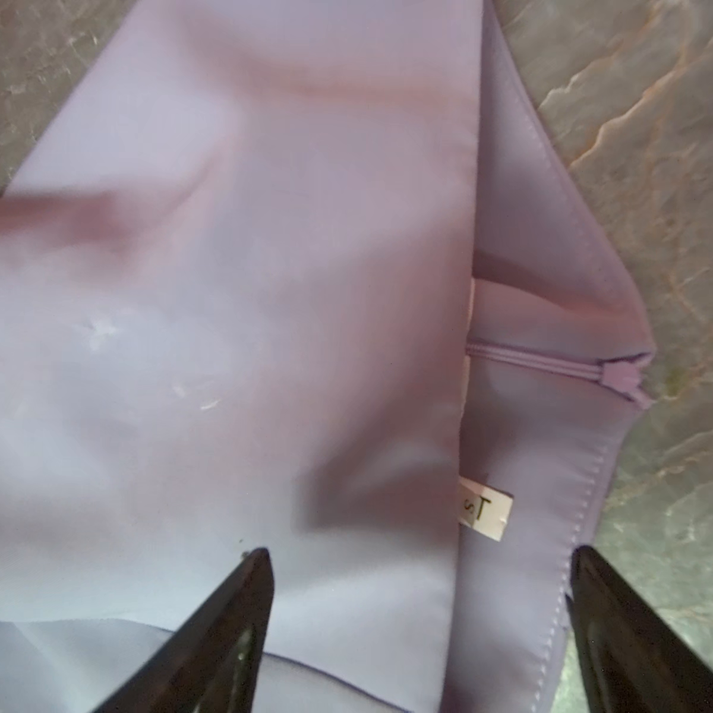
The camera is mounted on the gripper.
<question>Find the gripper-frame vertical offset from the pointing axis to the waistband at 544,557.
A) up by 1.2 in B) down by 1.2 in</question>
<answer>B)</answer>
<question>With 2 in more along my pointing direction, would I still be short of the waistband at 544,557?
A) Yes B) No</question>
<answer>B)</answer>
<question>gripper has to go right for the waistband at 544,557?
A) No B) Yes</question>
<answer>B)</answer>
